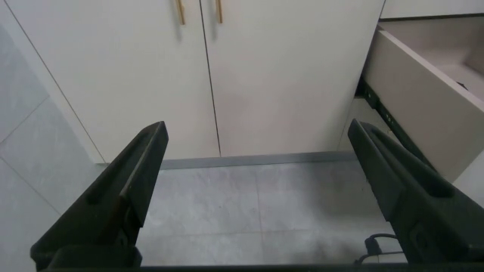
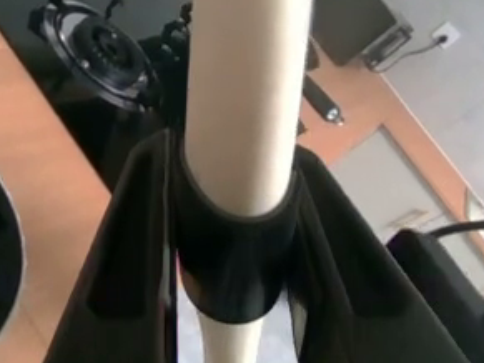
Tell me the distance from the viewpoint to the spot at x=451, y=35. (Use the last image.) Approximately 67 in
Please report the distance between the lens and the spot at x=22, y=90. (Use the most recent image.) Approximately 25 in
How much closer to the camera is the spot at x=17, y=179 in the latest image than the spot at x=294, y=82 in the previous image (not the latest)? 6 in
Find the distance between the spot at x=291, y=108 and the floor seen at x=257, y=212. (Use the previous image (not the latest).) Approximately 15 in
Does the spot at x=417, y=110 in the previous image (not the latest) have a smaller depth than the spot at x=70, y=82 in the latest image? Yes
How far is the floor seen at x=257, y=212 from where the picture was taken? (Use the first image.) Approximately 34 in
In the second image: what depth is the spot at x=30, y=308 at Approximately 18 in
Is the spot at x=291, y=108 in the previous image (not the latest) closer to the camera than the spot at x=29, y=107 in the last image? No
